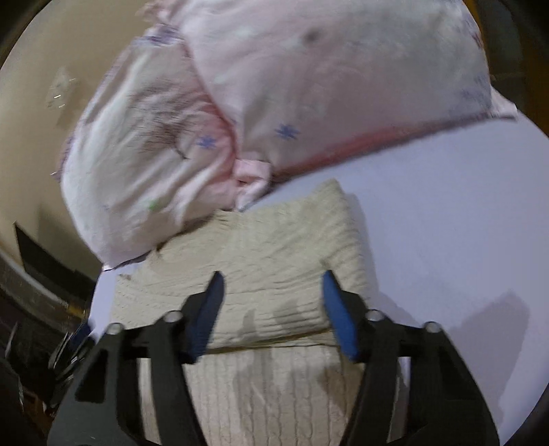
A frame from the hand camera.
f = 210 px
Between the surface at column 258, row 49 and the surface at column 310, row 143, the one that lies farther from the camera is the surface at column 310, row 143.
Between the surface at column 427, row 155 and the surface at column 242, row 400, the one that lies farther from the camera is the surface at column 427, row 155.
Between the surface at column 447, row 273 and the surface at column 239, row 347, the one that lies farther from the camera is the surface at column 239, row 347.
